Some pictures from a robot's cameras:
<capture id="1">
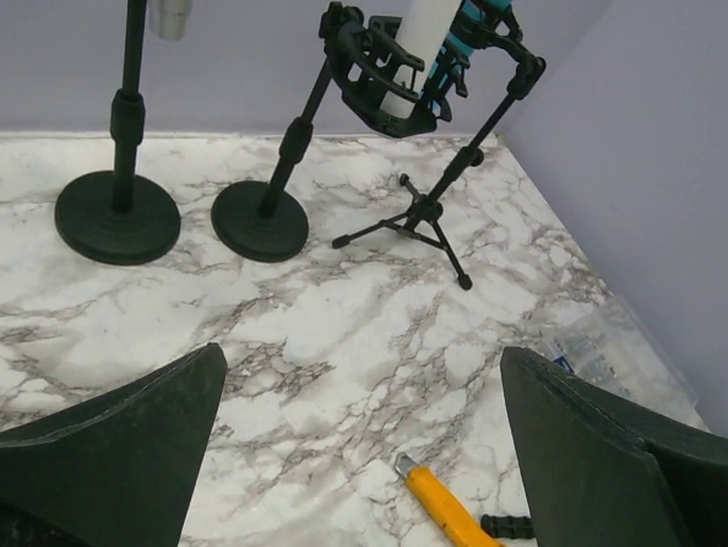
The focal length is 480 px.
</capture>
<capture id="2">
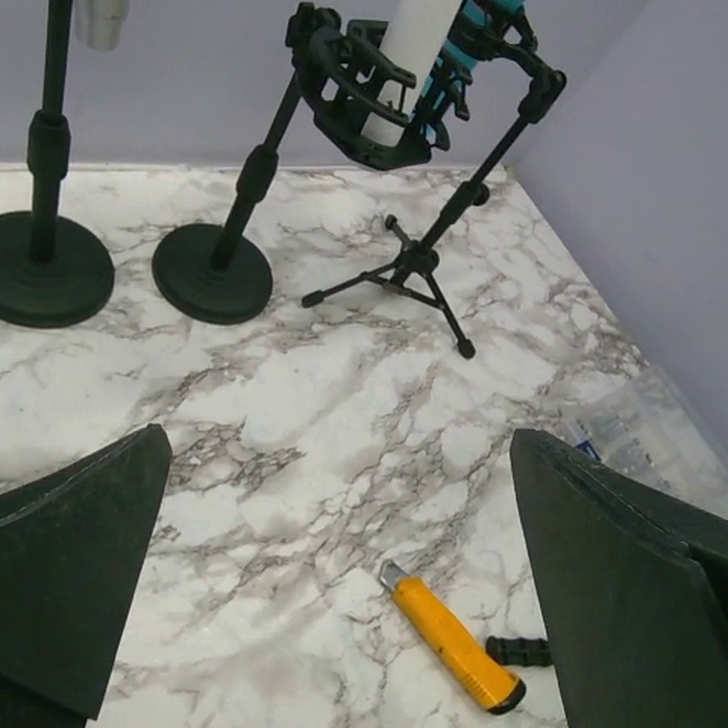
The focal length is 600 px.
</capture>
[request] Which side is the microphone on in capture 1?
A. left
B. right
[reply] A
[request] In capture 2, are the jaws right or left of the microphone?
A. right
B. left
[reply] A
